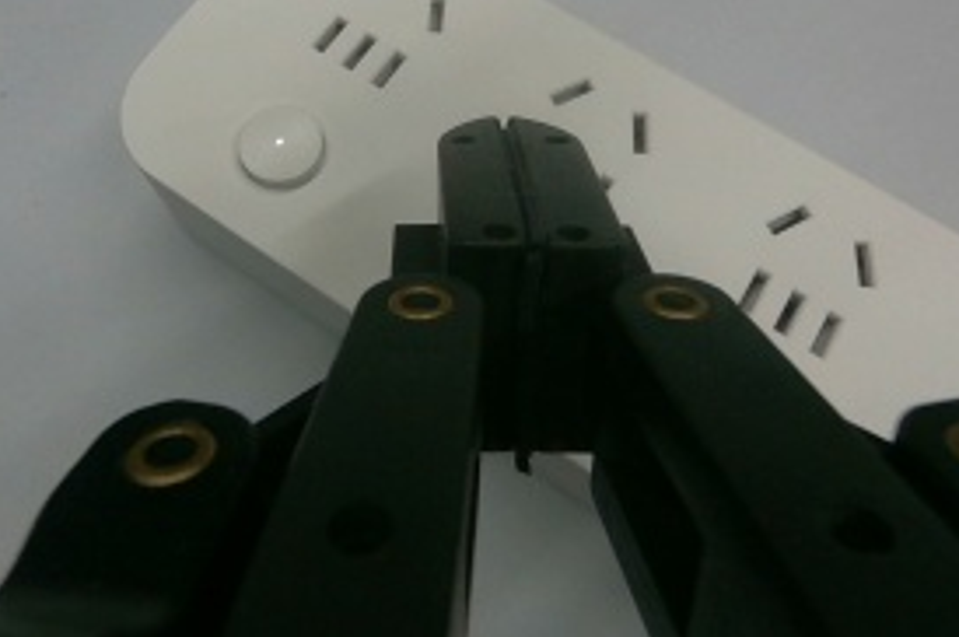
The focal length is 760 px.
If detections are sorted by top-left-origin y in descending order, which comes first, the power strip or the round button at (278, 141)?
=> The round button.
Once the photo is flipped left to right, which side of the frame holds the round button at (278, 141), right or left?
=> Right.
